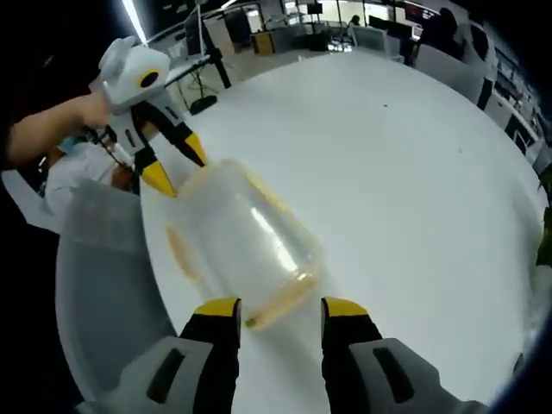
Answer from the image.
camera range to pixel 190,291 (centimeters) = 21.9
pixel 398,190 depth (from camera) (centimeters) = 22.7
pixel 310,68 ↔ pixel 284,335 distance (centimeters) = 78.3
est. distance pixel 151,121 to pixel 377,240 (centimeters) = 33.8
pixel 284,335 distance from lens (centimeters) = 17.3
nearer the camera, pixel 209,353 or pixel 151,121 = pixel 209,353
